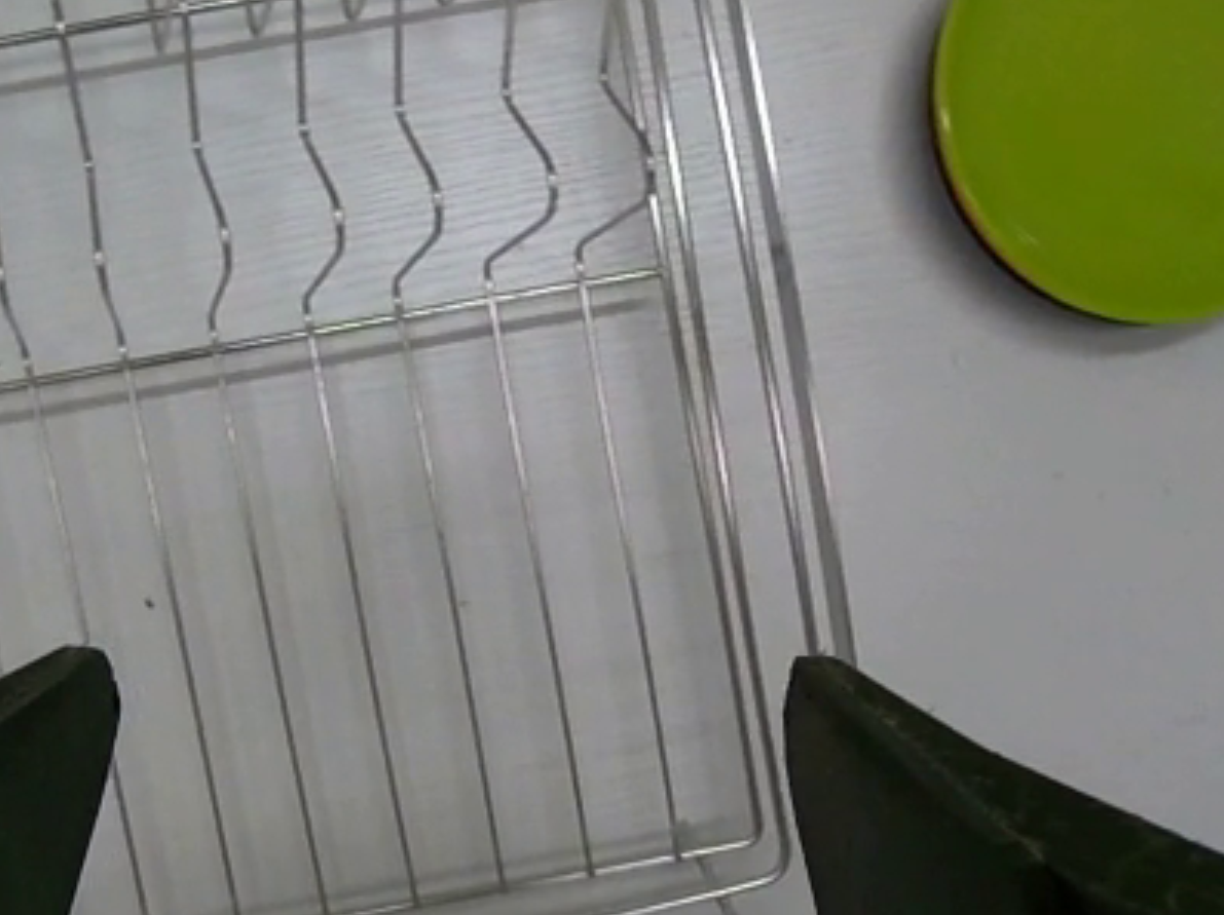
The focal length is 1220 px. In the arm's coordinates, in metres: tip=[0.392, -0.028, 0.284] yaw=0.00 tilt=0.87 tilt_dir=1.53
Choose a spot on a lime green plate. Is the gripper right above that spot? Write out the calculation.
Lime green plate: pixel (1157, 78)
Where the gripper would land: (436, 577)
Error right in the image ≈ 0.244 m
Error up in the image ≈ 0.170 m
Image right, in the arm's axes = (cos(yaw), sin(yaw)) = (cos(0.00), sin(0.00)) = (1.000, 0.000)
Image up, in the arm's axes = (-sin(yaw), cos(yaw)) = (0.000, 1.000)
Move = error right · image right + error up · image up = 0.244 · (1.000, 0.000) + 0.170 · (0.000, 1.000) = (0.244, 0.170) m
New position = tip + move = (0.392, -0.028) + (0.244, 0.170) = (0.636, 0.142) m
Distance to move = √(0.244² + 0.170²) = 0.297 m
Lined up (within 0.02 m)? 0.297 ≥ 0.02, so no
